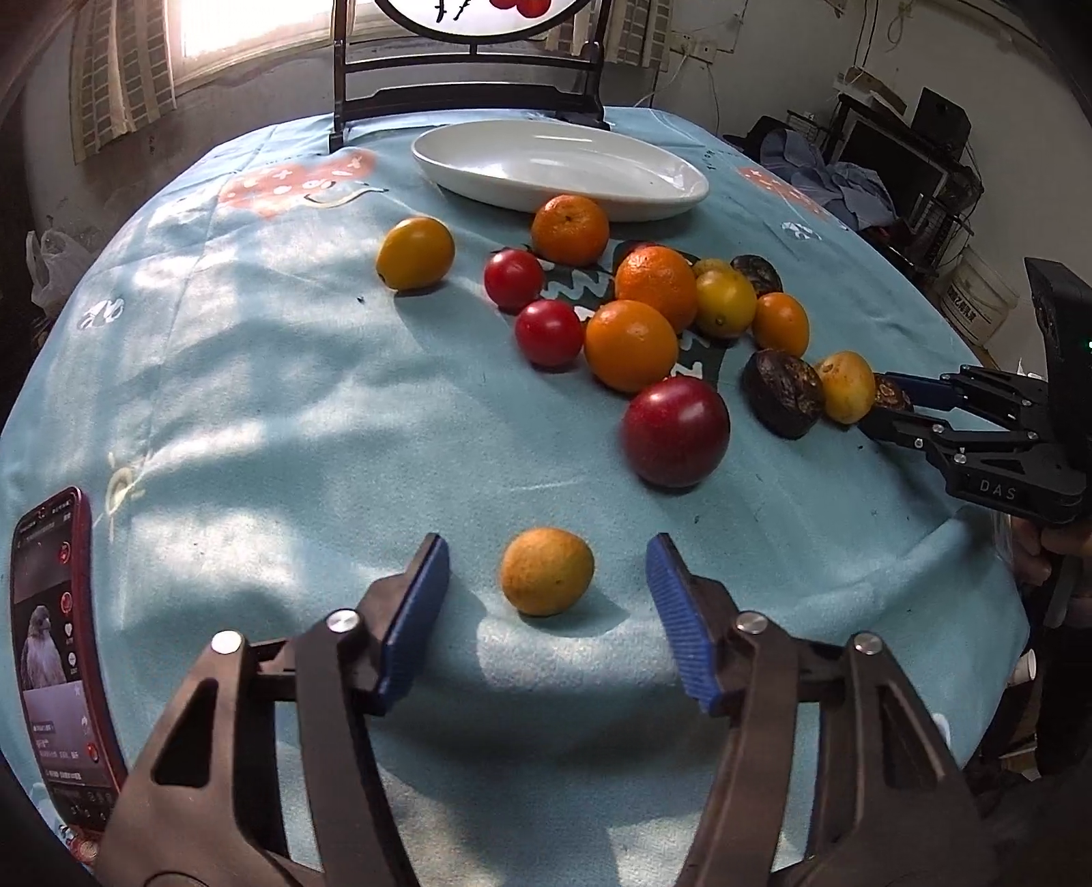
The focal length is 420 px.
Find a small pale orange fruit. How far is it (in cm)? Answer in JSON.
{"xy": [547, 572], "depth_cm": 10.6}
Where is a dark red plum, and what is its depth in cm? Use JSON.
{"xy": [676, 432], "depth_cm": 13.3}
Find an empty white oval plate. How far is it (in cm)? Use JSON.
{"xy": [560, 168], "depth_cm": 34.2}
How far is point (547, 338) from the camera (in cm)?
16.9
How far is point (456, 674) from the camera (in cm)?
9.1
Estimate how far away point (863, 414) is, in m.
0.173
